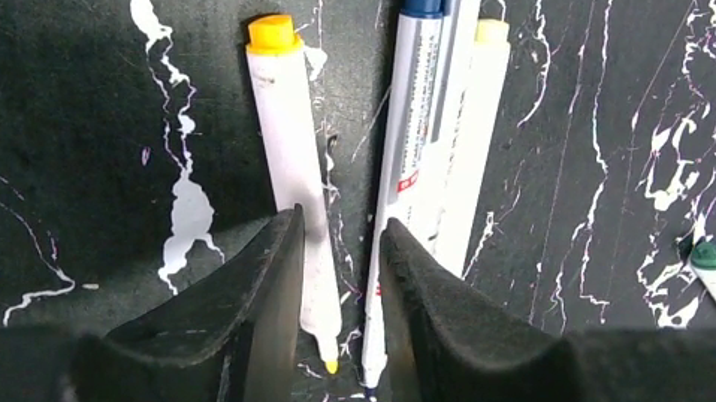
1. Is the separation between the white marker at [275, 50] and the tool tip below 9.3 cm?
yes
2. Is the separation between the teal-capped marker at [707, 262] and the tool tip below 9.7 cm?
no
